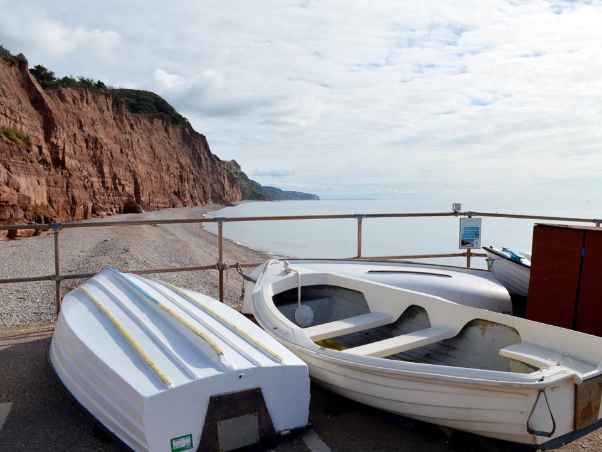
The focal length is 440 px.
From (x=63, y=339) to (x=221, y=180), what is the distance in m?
69.3

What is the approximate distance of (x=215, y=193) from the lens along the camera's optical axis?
6939cm

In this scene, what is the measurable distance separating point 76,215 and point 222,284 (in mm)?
25101

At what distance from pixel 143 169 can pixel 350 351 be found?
41.6m

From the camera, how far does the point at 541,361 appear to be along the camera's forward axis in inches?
102

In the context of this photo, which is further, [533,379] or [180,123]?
[180,123]

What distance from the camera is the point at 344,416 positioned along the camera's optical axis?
310cm

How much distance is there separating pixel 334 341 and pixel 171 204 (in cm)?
4775

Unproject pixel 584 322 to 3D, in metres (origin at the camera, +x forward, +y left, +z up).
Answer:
(4.21, -2.73, -0.93)

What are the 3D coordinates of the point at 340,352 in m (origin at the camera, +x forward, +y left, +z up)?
(2.94, -0.27, -0.84)

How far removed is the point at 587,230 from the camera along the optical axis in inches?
166

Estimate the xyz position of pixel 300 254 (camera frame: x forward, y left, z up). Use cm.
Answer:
(2328, 1, -149)

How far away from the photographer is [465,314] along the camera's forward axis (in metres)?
3.36

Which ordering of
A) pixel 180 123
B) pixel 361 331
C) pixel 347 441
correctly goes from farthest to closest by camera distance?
pixel 180 123
pixel 361 331
pixel 347 441

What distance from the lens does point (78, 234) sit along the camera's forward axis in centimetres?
2358

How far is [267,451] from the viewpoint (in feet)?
8.62

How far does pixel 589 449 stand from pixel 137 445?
2.64 metres

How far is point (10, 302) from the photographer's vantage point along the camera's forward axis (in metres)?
10.1

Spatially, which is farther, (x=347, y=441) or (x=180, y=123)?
(x=180, y=123)

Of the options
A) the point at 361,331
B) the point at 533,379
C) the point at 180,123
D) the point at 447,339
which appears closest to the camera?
the point at 533,379

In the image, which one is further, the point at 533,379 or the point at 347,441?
the point at 347,441

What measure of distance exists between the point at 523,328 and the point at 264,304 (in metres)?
2.12

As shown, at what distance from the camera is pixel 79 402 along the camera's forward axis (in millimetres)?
2953
